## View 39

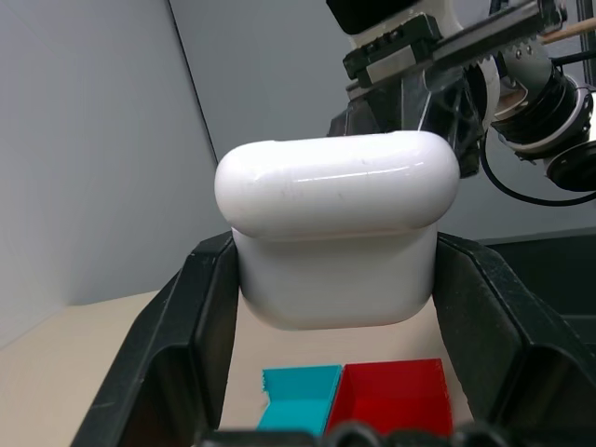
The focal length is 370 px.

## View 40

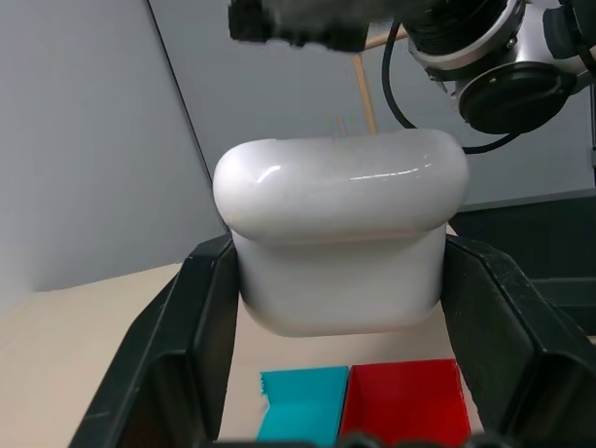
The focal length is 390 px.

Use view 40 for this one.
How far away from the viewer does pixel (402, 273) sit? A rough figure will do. 8 cm.
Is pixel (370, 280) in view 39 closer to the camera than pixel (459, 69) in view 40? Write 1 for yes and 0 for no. 1
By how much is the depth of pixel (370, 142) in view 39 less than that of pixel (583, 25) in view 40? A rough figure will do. 16 cm.
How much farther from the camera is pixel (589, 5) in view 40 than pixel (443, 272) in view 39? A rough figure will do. 14 cm.
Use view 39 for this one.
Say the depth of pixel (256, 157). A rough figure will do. 7 cm.
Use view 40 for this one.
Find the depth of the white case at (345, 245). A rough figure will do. 8 cm.
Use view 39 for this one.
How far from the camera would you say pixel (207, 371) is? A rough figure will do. 6 cm.
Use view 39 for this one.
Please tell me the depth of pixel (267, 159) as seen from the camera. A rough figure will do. 7 cm.
